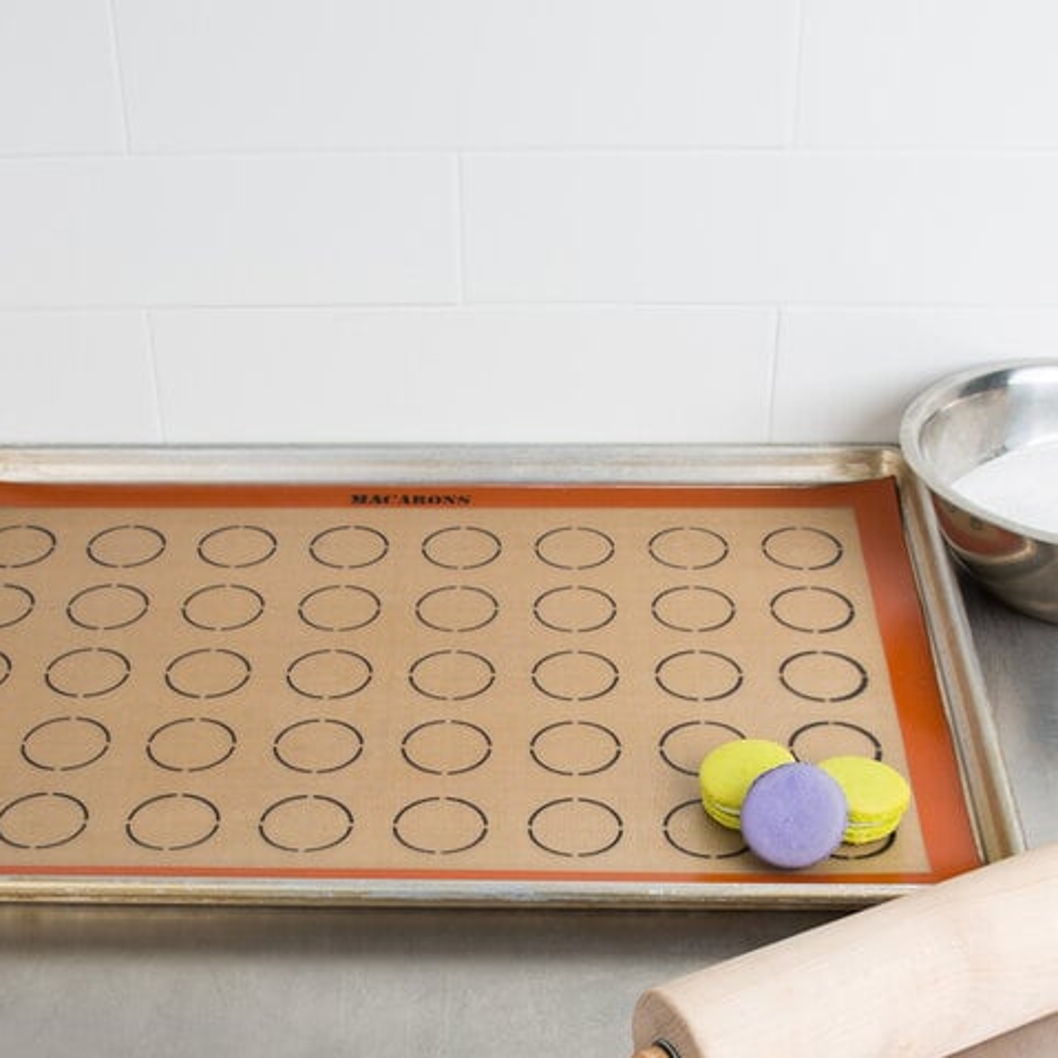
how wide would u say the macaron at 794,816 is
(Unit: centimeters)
roughly 5.1 cm

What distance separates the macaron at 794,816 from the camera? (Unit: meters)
roughly 1.439 m

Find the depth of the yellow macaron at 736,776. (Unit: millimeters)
roughly 1478 mm

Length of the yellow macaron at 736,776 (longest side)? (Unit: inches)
roughly 1.9 in

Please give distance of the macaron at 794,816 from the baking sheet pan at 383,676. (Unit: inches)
roughly 10.5 in

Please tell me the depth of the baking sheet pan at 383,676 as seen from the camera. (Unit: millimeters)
roughly 1600 mm

